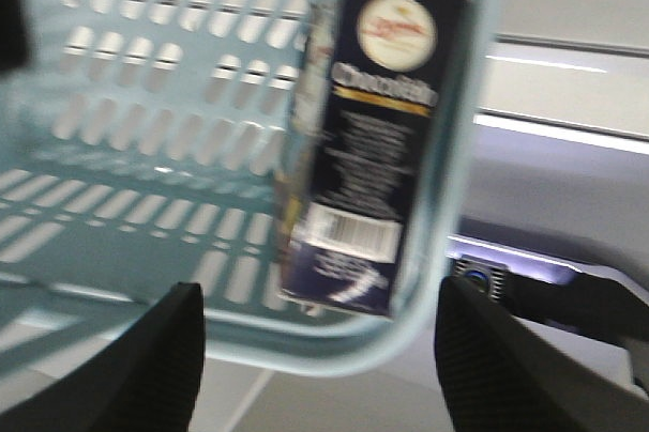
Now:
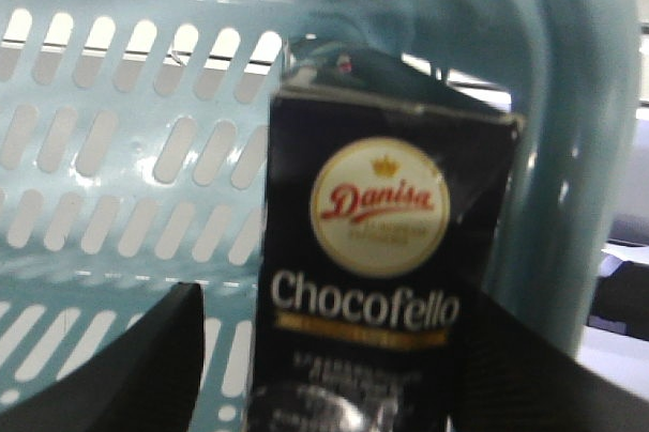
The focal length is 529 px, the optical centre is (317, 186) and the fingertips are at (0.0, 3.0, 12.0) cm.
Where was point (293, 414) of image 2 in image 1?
[337, 149]
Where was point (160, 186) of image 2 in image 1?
[208, 105]
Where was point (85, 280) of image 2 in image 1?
[163, 179]
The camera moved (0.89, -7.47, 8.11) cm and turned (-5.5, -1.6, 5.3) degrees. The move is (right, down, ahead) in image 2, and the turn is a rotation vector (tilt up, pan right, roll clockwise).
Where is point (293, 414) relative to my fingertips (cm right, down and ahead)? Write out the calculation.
Match in image 1: (337, 149)
Lens distortion: small
With the camera's turn undone = (337, 149) rotated by (5.5, 1.6, -5.3) degrees = (346, 95)
Disparity in y = 95 - 414 = -319 px
Pixels from centre = 95 - 186 = -91 px
Depth = (focal length · move down - pixels from centre · move ahead) / disparity = (529 · (-7.47) - (-91) · 8.11) / (-319) = (-3951.63 - (-738.01)) / (-319) = -3213.62 / (-319) = 10.1 cm
Right of the camera = (x - centre x) · depth / focal length = (293 - 317) · 10.1 / 529 = -0.5 cm
Down from the camera = (y - centre y) · depth / focal length = (414 - 186) · 10.1 / 529 = 4.4 cm
From the fingertips = (right, down, depth) - fingertips = (-0.5, 4.4, 10.1) - (0.0, 3.0, 12.0) = (-0.5, 1.4, -1.9) cm
Would closing now pinch that exact spot? yes
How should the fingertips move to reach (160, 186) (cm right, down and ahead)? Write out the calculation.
Match in image 1: (208, 105)
Lens distortion: small
With the camera's turn undone = (208, 105) rotated by (5.5, 1.6, -5.3) degrees = (212, 63)
Disparity in y = 63 - 186 = -123 px
Pixels from centre = 63 - 186 = -123 px
Depth = (focal length · move down - pixels from centre · move ahead) / disparity = (529 · (-7.47) - (-123) · 8.11) / (-123) = (-3951.63 - (-997.53)) / (-123) = -2954.1 / (-123) = 24.0 cm
Right of the camera = (x - centre x) · depth / focal length = (160 - 317) · 24.0 / 529 = -7.1 cm
Down from the camera = (y - centre y) · depth / focal length = (186 - 186) · 24.0 / 529 = 0.0 cm
From the fingertips = (right, down, depth) - fingertips = (-7.1, 0.0, 24.0) - (0.0, 3.0, 12.0) = (-7.1, -3.0, 12.0) cm
Would closing now pinch that exact spot? no
